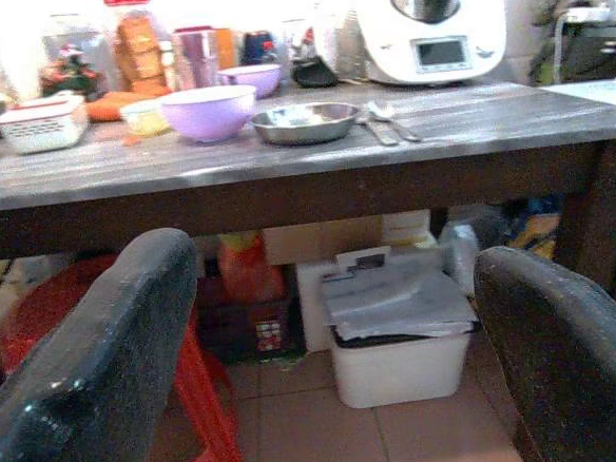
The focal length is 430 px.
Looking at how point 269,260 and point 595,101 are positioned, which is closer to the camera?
point 595,101

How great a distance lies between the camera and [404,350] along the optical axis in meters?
0.951

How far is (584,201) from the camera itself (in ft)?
1.947

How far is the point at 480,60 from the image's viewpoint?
0.839 meters

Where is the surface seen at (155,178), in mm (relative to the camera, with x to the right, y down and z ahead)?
(-172, -59, 485)

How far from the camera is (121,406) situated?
0.210ft

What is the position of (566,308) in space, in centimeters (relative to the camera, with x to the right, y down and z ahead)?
(4.3, 1.3, 7.1)

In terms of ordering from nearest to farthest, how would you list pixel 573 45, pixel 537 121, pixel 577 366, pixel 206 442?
pixel 577 366, pixel 537 121, pixel 206 442, pixel 573 45

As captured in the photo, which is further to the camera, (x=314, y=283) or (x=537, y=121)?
(x=314, y=283)

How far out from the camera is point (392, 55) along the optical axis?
2.786 feet

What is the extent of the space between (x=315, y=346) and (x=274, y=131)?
81.8cm

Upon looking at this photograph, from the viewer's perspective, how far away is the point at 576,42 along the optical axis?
3.092 feet

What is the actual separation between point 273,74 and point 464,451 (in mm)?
912

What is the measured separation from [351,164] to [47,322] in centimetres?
55.7

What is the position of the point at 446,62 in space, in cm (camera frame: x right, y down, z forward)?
(27.3, -33.1, 84.1)

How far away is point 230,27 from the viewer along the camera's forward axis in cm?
101.9

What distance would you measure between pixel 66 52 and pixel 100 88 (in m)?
0.092

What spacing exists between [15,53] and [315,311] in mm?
982

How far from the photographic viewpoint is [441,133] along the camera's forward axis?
0.540m

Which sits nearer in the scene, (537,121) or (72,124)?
(537,121)

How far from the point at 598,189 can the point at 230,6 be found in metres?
0.892

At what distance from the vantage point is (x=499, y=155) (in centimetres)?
52.2

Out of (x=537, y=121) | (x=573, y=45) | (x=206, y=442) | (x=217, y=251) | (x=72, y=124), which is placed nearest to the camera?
(x=537, y=121)
